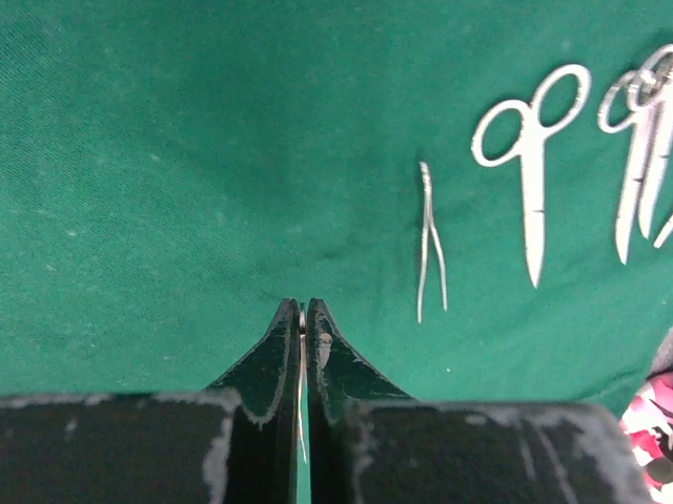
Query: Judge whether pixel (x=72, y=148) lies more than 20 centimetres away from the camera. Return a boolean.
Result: False
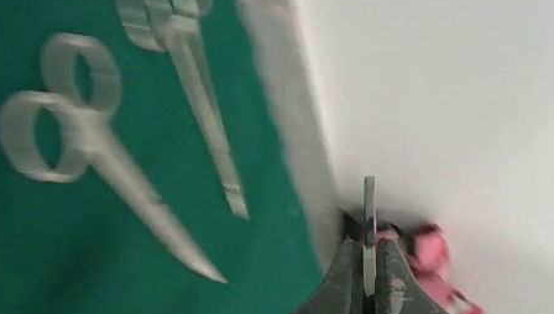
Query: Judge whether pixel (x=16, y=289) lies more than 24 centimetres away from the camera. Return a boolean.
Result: False
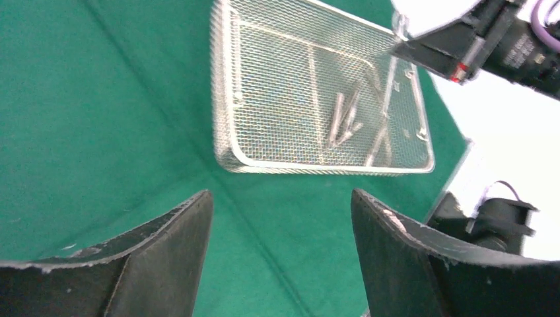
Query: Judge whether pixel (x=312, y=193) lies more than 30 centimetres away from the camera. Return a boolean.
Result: True
